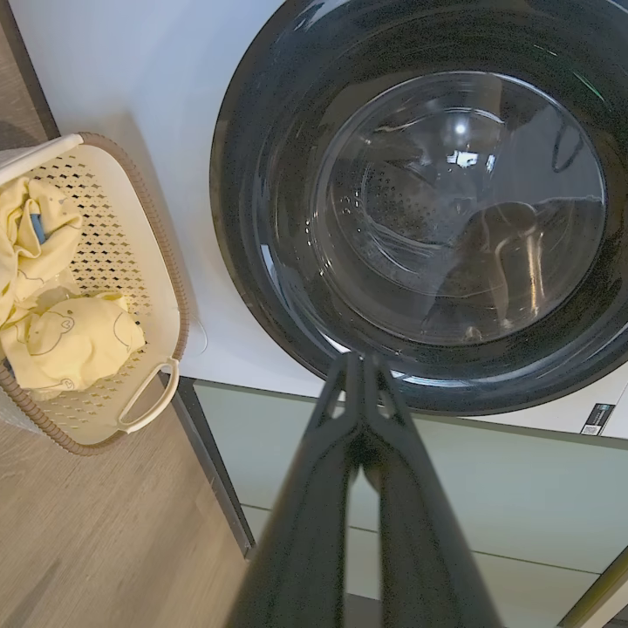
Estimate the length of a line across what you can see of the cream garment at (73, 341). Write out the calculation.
Physical size ≈ 10.1 cm
Endpoints: (57, 303), (91, 385)
Size in the image = √((91 - 57)² + (385 - 303)²) = 89 px
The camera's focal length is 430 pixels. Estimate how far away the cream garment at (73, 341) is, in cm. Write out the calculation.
Depth = focal length × physical size / size in the image = 430 × 10.1 / 89 = 48.8 cm
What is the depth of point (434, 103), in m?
0.417
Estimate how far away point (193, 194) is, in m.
0.498
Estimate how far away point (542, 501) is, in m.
0.729
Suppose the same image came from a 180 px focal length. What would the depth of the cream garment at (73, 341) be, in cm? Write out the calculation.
Depth = focal length × physical size / size in the image = 180 × 10.1 / 89 = 20.4 cm
